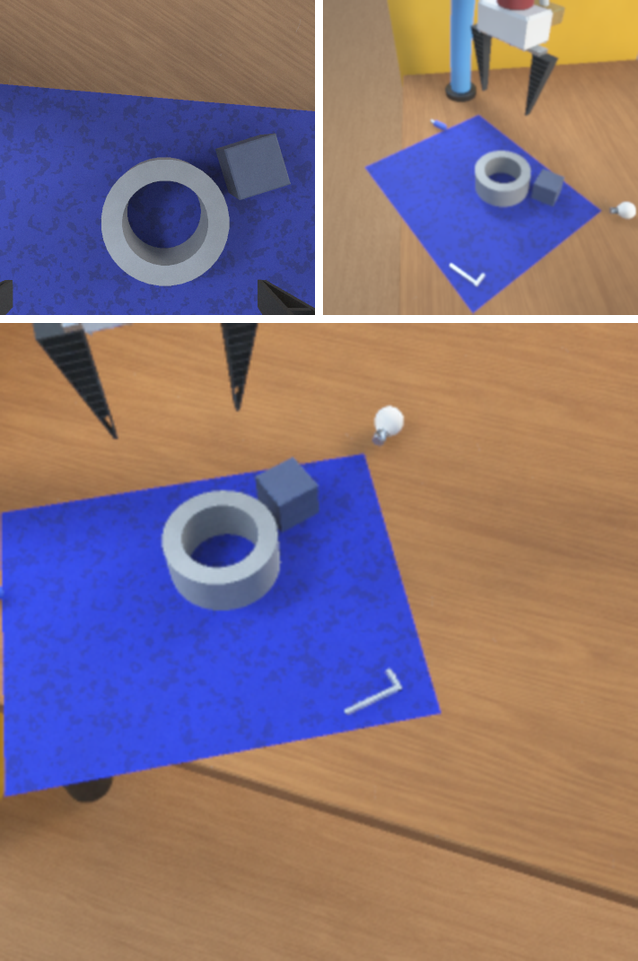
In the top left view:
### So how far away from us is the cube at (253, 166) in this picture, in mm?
281

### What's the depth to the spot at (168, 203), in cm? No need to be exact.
33

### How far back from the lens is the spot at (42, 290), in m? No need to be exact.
0.33

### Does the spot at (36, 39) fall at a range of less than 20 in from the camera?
Yep

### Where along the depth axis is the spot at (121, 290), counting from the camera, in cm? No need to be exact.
33

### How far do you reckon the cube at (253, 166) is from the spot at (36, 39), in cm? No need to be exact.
24

